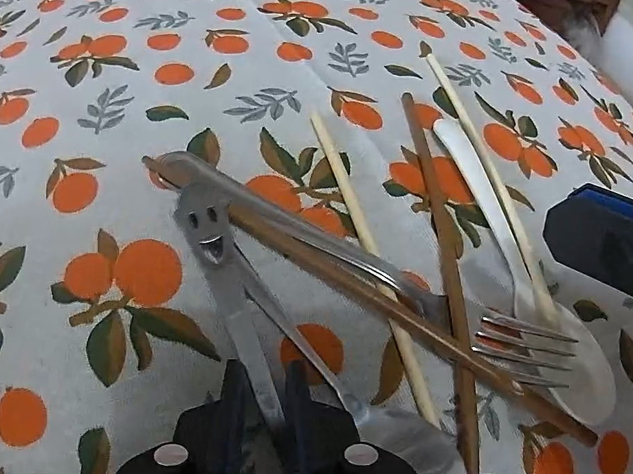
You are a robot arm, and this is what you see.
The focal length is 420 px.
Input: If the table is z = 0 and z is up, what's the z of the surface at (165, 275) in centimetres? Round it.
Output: 0 cm.
